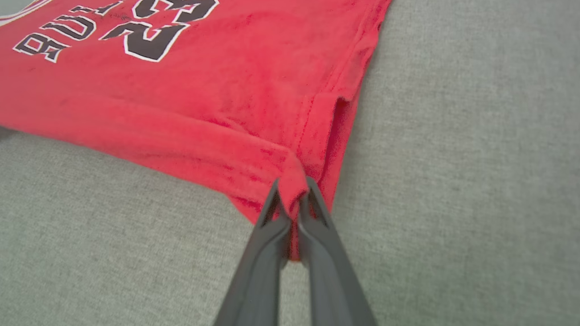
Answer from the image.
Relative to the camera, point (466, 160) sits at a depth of 0.145 m.
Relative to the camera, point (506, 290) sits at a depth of 0.117 m.
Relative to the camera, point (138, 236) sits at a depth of 0.159 m.
